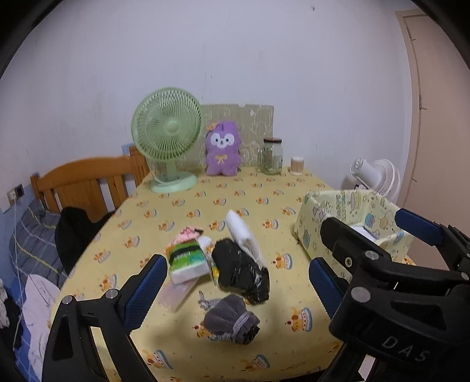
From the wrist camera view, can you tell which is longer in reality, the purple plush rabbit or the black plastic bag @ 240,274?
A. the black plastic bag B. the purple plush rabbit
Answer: B.
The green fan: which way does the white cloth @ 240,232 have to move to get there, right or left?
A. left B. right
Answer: A.
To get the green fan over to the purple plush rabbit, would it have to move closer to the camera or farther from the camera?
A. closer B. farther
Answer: B.
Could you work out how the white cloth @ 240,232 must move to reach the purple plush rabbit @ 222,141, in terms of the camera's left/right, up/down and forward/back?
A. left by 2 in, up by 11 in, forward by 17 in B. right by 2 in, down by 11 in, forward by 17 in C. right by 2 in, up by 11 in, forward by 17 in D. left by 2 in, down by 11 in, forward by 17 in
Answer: A.
